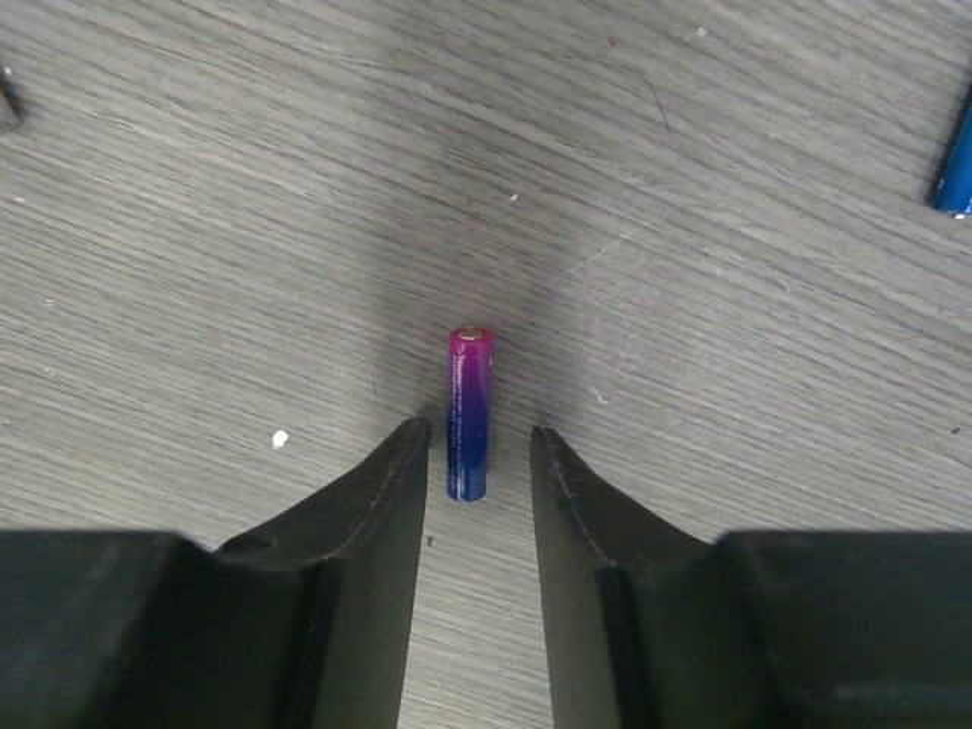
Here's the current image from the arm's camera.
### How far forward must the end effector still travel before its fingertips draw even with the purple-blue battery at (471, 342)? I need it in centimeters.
Approx. 0.8cm.

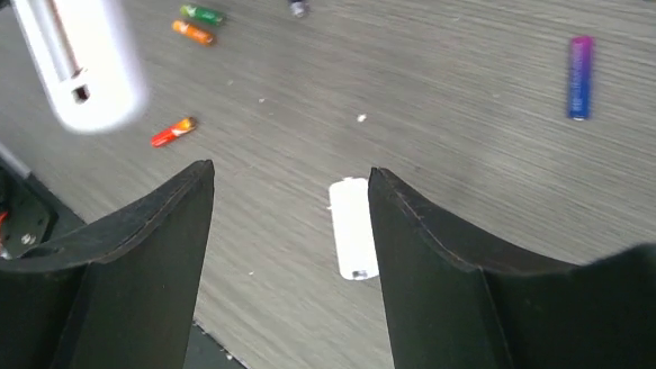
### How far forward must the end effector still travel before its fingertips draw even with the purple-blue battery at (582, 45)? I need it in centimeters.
Approx. 9.1cm.

